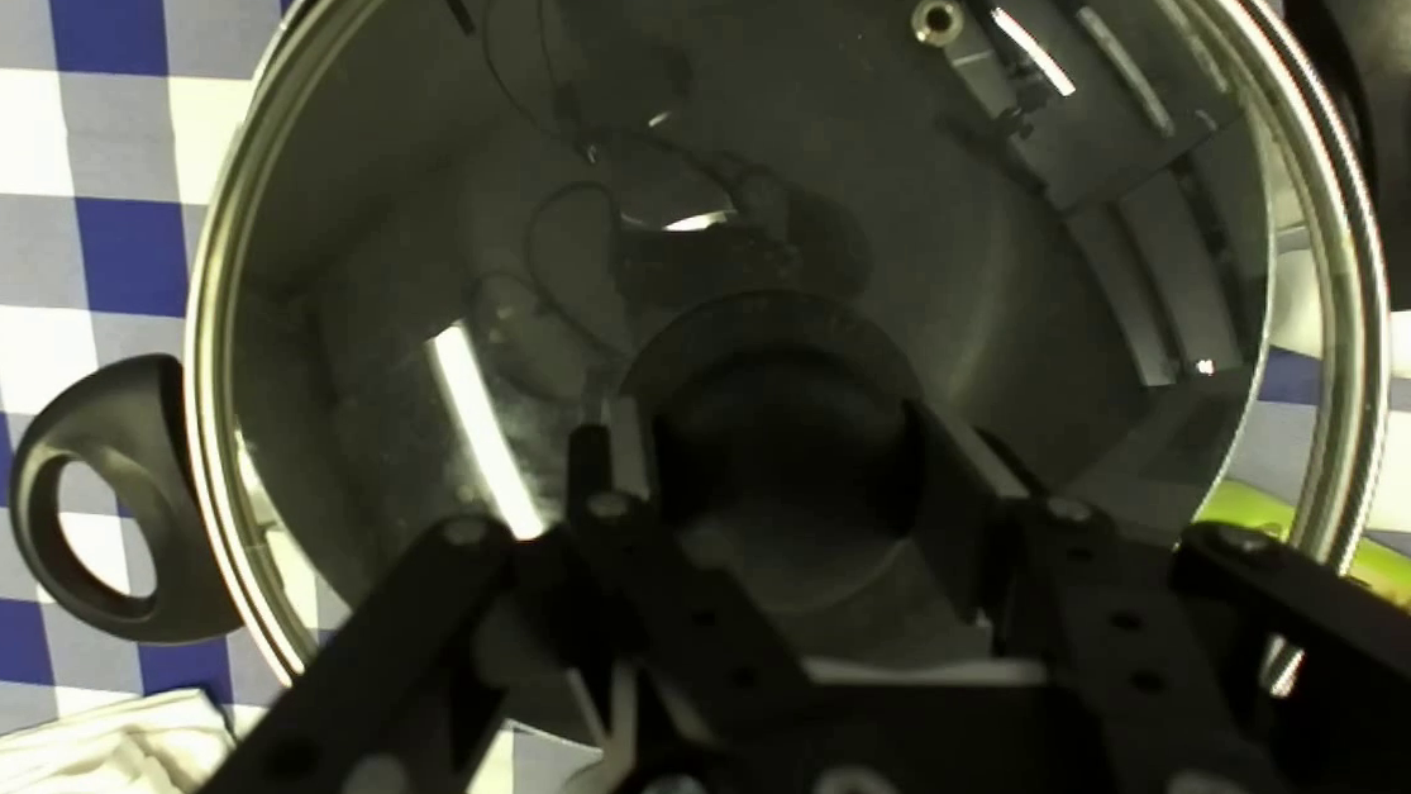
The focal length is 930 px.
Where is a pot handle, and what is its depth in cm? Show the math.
Position in the image: (109, 424)
Edge pixels: (81, 380), (142, 641)
Size in pixels = √((142 − 81)² + (641 − 380)²) = 268 px
True size ≈ 7.4 cm
Distance from the camera = focal length × true size / size in pixels = 930 × 7.4 / 268 = 25.7 cm
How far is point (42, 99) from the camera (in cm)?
32.3
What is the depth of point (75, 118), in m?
0.32
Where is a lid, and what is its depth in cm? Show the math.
Position in the image: (666, 139)
Edge pixels: (195, 302), (1356, 176)
Size in pixels = √((1356 − 195)² + (302 − 176)²) = 1168 px
True size ≈ 23.8 cm
Distance from the camera = focal length × true size / size in pixels = 930 × 23.8 / 1168 = 19.0 cm
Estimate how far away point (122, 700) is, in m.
0.40
